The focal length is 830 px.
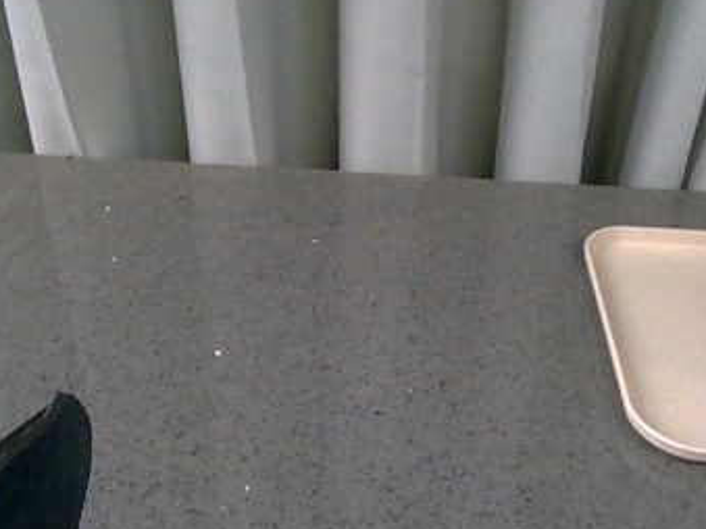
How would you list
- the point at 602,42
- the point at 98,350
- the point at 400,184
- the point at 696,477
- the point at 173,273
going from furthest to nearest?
the point at 400,184 → the point at 602,42 → the point at 173,273 → the point at 98,350 → the point at 696,477

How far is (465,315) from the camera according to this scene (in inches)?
20.78

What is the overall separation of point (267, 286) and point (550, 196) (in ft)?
0.852

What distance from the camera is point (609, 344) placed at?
490 millimetres

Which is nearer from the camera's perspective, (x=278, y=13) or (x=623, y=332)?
(x=623, y=332)

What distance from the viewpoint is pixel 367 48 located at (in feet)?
2.093

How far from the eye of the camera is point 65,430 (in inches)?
3.63

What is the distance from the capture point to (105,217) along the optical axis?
0.636m

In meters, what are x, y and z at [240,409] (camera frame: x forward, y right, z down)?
(0.450, -0.061, 0.078)

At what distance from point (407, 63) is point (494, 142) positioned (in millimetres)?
120

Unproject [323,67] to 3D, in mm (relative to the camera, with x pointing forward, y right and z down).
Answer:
(685, -24, -163)

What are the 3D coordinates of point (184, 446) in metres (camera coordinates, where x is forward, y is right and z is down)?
(0.426, -0.086, 0.093)

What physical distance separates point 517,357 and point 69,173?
1.371 ft

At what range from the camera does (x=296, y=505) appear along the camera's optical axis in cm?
39.3

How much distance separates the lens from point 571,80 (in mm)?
641

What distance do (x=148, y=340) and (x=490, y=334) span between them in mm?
207

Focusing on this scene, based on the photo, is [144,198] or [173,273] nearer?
[173,273]

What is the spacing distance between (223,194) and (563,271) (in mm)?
274

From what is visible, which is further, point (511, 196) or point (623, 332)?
point (511, 196)

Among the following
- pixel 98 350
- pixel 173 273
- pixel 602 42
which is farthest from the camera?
pixel 602 42

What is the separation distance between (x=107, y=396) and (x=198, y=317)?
86mm

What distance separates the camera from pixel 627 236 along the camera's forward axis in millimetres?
607

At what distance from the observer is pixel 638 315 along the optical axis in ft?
1.742
